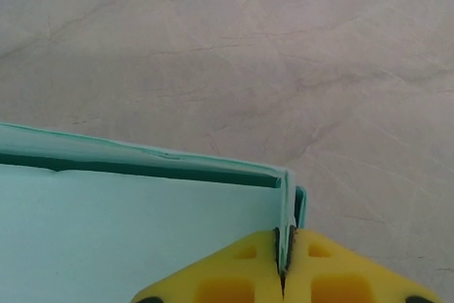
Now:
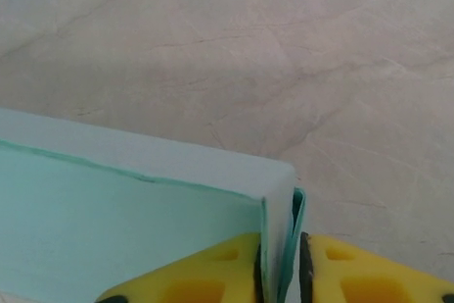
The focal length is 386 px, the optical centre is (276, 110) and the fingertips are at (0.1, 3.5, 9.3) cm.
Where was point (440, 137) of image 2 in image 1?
[439, 152]
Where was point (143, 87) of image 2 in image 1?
[140, 96]
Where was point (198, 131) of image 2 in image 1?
[196, 143]
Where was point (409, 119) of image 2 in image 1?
[408, 133]
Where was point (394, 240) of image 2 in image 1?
[393, 255]
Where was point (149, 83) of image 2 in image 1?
[146, 92]
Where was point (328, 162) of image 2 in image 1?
[327, 175]
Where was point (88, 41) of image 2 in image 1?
[83, 47]
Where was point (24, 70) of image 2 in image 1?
[17, 75]
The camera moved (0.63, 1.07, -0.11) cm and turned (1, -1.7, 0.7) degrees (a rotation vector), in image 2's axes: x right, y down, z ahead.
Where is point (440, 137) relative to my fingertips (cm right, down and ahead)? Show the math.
Match in image 1: (439, 152)
Lens distortion: small
Without the rotation = (439, 152) rotated by (-1, 1.7, -0.7) degrees = (454, 157)
Shift in y = 157 - 137 = 20 px
Pixels from centre = 157 - 110 = 47 px
Depth = (focal length * move down - pixels from centre * move ahead) / shift = (386 * 1.07 - 47 * (-0.11)) / 20 = (413.02 - (-5.17)) / 20 = 418.19 / 20 = 20.9 cm
Right of the camera = (x - centre x) * depth / focal length = (440 - 276) * 20.9 / 386 = 8.9 cm
Down from the camera = (y - centre y) * depth / focal length = (137 - 110) * 20.9 / 386 = 1.5 cm
Offset = (right, down, depth) - fingertips = (8.9, 1.5, 20.9) - (0.1, 3.5, 9.3) = (8.8, -2.0, 11.6) cm
Is that point where the fingertips would close? no
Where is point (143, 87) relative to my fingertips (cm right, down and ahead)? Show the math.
Match in image 1: (140, 96)
Lens distortion: small
Without the rotation = (140, 96) rotated by (-1, 1.7, -0.7) degrees = (153, 104)
Shift in y = 104 - 87 = 17 px
Pixels from centre = 104 - 110 = -6 px
Depth = (focal length * move down - pixels from centre * move ahead) / shift = (386 * 1.07 - (-6) * (-0.11)) / 17 = (413.02 - 0.66) / 17 = 412.36 / 17 = 24.3 cm
Right of the camera = (x - centre x) * depth / focal length = (143 - 276) * 24.3 / 386 = -8.4 cm
Down from the camera = (y - centre y) * depth / focal length = (87 - 110) * 24.3 / 386 = -1.4 cm
Offset = (right, down, depth) - fingertips = (-8.4, -1.4, 24.3) - (0.1, 3.5, 9.3) = (-8.5, -4.9, 15.0) cm
Is that point where the fingertips would close? no
